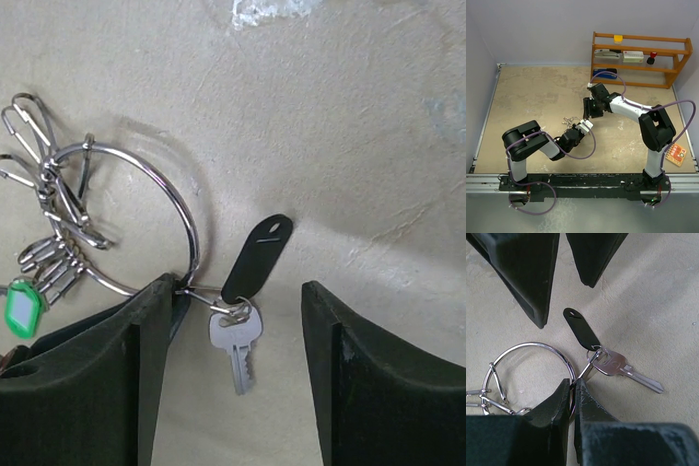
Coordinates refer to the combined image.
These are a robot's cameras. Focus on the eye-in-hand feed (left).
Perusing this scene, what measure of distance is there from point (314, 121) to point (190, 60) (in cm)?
5.3

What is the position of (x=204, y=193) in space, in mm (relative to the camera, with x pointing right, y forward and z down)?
(-13, 187, -17)

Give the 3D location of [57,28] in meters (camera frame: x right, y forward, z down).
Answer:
(-0.074, 0.182, -0.086)

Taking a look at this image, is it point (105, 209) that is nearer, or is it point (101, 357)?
point (101, 357)

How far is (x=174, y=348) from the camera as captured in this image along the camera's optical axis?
0.758ft

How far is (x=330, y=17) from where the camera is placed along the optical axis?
0.472 feet

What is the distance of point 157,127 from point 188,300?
0.08 meters

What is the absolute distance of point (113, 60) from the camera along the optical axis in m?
0.18

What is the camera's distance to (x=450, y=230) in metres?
0.16

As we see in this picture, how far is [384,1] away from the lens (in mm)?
137

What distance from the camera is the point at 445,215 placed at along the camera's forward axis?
155 millimetres

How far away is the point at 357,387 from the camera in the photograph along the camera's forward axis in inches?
3.10

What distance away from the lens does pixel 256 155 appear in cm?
17.2

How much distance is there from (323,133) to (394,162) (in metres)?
0.03

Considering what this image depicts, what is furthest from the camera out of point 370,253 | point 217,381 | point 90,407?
point 217,381

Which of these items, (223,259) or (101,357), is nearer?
(101,357)

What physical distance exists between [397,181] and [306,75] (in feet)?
0.17

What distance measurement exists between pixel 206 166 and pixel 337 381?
111 millimetres

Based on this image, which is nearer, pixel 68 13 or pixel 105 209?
pixel 68 13

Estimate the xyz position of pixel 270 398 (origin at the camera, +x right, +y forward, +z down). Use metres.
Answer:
(0.019, 0.221, 0.086)

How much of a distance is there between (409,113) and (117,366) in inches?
4.87

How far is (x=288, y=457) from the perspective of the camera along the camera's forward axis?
0.23 metres

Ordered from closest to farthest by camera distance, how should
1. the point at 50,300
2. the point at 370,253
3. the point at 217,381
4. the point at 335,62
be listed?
the point at 335,62 < the point at 370,253 < the point at 217,381 < the point at 50,300
